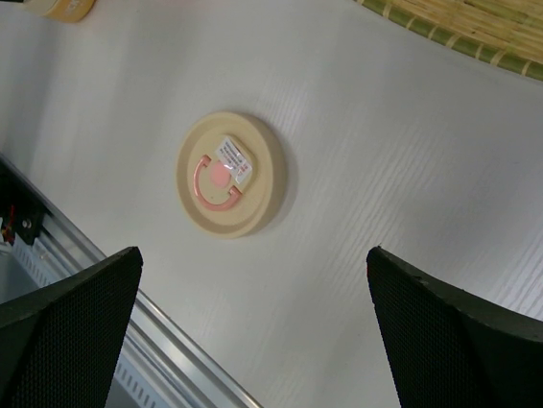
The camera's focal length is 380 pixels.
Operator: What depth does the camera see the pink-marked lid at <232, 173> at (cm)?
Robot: 33.0 cm.
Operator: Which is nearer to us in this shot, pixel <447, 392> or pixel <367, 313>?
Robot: Pixel <447, 392>.
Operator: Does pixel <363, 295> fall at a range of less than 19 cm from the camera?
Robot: No.
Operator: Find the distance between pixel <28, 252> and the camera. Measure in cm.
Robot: 55.8 cm.
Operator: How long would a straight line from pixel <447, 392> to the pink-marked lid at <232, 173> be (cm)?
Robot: 26.3 cm.
